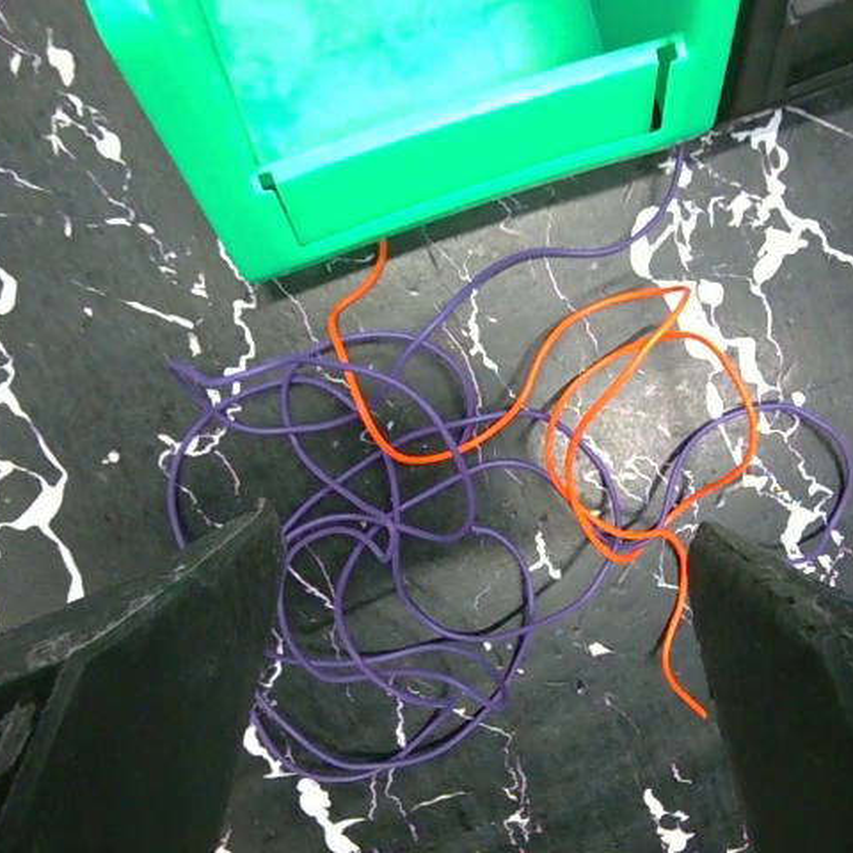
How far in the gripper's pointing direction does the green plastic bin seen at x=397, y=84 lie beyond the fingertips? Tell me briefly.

The green plastic bin: 11.7 cm.

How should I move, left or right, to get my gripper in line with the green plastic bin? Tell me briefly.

Confirmed: left.

